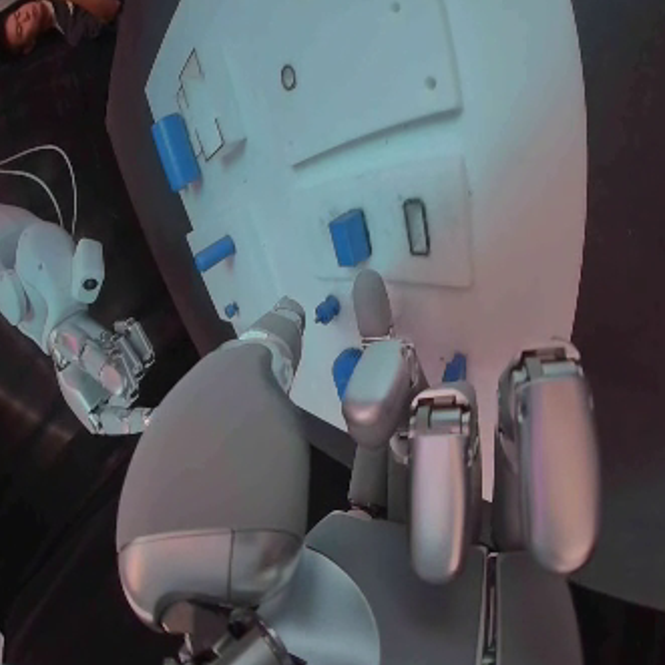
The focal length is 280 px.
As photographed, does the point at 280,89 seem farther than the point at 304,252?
No

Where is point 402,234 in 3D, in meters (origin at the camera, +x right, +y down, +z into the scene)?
(0.036, -0.041, 0.134)

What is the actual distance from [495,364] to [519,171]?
8.6cm

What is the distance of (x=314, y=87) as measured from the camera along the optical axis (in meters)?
0.123

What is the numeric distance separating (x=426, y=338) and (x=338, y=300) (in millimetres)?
71

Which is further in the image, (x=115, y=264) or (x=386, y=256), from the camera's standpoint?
(x=115, y=264)

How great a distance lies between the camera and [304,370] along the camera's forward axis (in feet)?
0.954

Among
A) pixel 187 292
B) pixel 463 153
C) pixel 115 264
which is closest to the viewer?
pixel 463 153

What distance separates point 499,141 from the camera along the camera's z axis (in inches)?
3.58

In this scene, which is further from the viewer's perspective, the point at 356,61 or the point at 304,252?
the point at 304,252

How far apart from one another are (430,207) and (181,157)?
0.226 metres

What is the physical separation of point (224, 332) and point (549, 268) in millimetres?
425

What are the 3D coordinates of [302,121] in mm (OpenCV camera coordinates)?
(-18, -96, 137)

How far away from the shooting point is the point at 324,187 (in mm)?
154

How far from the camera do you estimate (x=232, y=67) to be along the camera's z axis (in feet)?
0.498

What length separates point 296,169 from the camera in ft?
0.547

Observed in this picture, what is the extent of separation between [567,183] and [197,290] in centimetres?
46.5

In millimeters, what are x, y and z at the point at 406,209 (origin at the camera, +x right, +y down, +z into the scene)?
(36, -49, 126)

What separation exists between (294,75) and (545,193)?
0.438 ft

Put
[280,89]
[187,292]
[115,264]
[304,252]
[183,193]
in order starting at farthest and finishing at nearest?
[115,264], [187,292], [183,193], [304,252], [280,89]

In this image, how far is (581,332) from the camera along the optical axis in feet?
0.319

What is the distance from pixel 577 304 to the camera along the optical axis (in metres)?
0.095

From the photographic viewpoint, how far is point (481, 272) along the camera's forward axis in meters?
0.123
